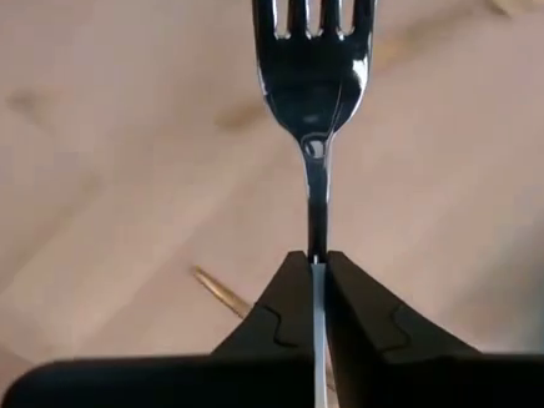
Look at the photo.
From this vantage point, how far off is the silver-headed fork seen at 313,60?
A. 4 centimetres
B. 6 centimetres
C. 9 centimetres
C. 9 centimetres
am i right that the spot at 106,210 is further from camera than the spot at 408,252
A. Yes
B. No
B. No
Tell me the distance from the viewpoint to the spot at 228,29.
A. 26 centimetres
B. 39 centimetres
C. 17 centimetres
D. 11 centimetres
C. 17 centimetres
Tell me the distance from the camera to the spot at 447,311.
A. 4 centimetres
B. 7 centimetres
C. 24 centimetres
D. 13 centimetres
C. 24 centimetres
Depth estimate for the spot at 223,215, please.
A. 20 centimetres
B. 11 centimetres
A. 20 centimetres
Compared with the spot at 326,271, is the spot at 84,180 farther from the camera?
A. No
B. Yes
B. Yes
Please give distance of the silver-headed fork seen at 313,60 from the spot at 106,210.
A. 13 centimetres
B. 4 centimetres
C. 6 centimetres
D. 9 centimetres
A. 13 centimetres
